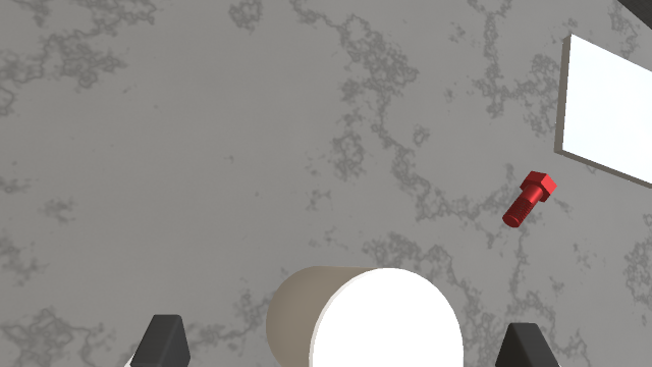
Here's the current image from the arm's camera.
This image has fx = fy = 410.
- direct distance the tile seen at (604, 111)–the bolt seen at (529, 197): 7.6 centimetres
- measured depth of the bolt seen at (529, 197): 18.1 centimetres
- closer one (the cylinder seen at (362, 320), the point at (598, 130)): the cylinder seen at (362, 320)
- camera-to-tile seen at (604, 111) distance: 21.1 centimetres
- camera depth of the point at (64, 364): 12.6 centimetres
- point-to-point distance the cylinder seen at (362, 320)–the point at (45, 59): 13.5 centimetres
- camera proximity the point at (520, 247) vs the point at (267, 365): the point at (267, 365)
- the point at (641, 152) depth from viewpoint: 21.4 centimetres
